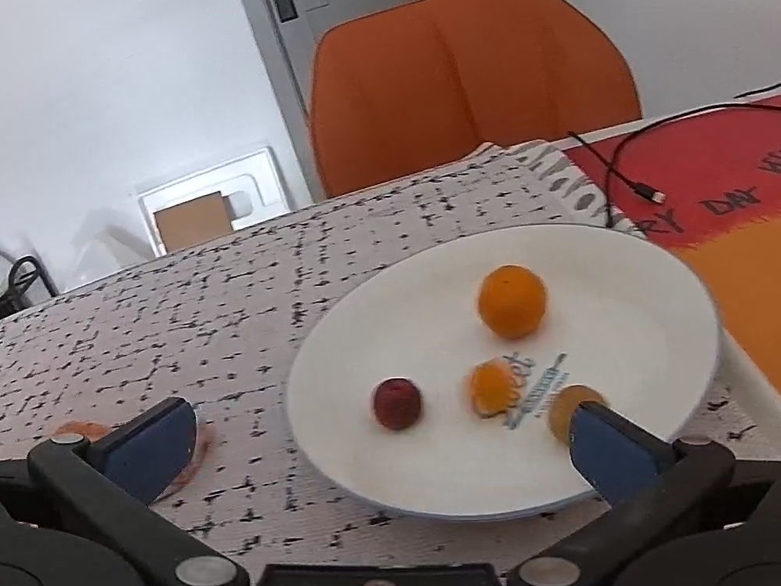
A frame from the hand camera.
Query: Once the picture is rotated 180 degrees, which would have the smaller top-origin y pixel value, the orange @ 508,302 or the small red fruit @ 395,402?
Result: the small red fruit
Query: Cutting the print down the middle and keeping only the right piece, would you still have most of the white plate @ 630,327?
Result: yes
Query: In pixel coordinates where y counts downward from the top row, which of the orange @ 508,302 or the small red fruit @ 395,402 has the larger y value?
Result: the small red fruit
